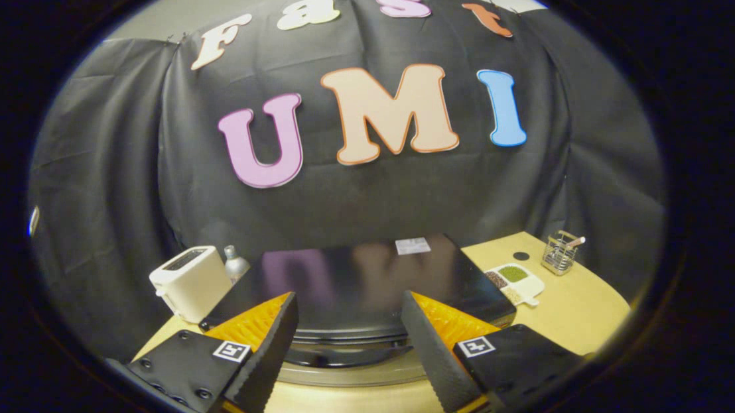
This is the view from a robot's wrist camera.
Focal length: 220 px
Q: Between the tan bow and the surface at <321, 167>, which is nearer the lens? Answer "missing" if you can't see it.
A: missing
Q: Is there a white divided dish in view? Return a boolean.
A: True
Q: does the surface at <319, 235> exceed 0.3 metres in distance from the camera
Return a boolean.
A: True
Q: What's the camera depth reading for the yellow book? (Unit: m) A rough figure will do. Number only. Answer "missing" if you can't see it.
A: missing
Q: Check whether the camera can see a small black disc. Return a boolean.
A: True
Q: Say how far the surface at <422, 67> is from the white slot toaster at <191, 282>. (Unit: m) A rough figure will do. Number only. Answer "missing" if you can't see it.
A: 0.93
